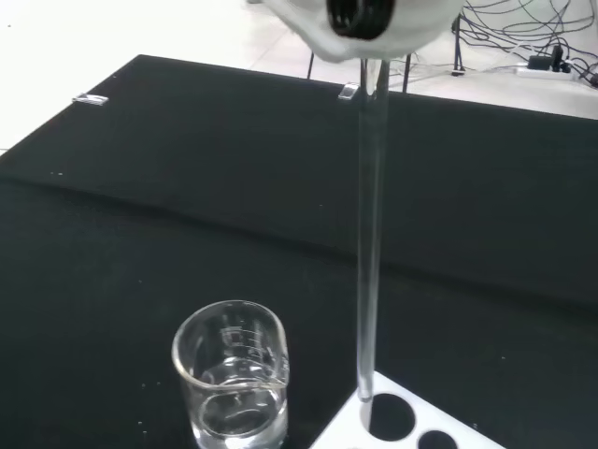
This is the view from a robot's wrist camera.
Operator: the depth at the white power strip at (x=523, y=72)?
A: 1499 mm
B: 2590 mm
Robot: B
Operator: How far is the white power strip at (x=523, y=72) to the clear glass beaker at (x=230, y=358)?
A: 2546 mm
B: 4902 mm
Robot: A
